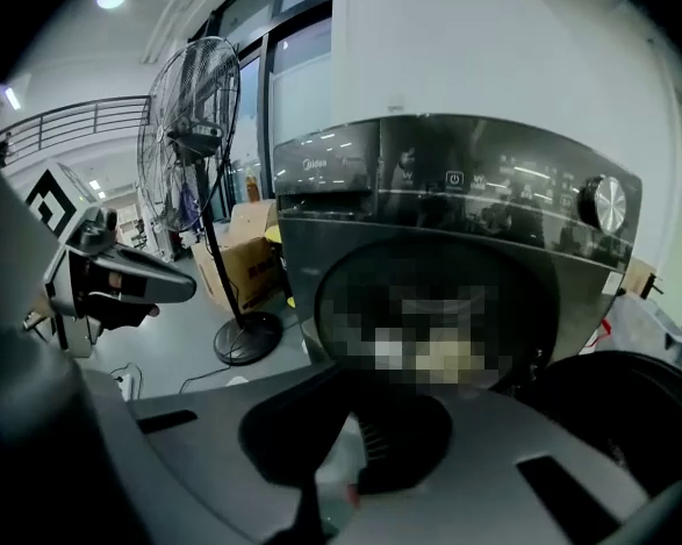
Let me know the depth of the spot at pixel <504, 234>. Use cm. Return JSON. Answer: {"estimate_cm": 14.2}
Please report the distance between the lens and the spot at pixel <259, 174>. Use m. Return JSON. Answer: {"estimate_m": 1.652}
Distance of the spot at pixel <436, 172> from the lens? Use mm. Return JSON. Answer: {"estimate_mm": 157}
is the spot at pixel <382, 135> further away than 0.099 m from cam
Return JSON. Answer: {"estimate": true}
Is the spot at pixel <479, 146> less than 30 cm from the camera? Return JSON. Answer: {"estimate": true}
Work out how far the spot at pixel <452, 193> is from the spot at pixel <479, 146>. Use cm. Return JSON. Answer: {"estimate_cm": 5.8}
